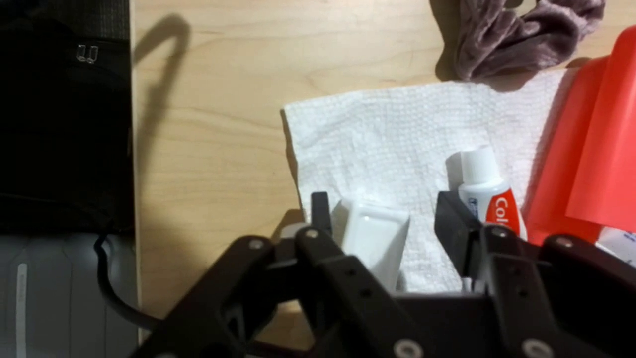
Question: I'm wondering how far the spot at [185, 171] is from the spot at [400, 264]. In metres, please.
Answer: ~0.121 m

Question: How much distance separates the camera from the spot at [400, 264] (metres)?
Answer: 0.195 m or so.

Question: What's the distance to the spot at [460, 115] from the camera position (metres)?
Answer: Estimated at 0.196 m.

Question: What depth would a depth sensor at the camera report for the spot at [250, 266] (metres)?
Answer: Roughly 0.105 m from the viewpoint.

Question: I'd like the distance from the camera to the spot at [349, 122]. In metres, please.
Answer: Roughly 0.188 m from the viewpoint.

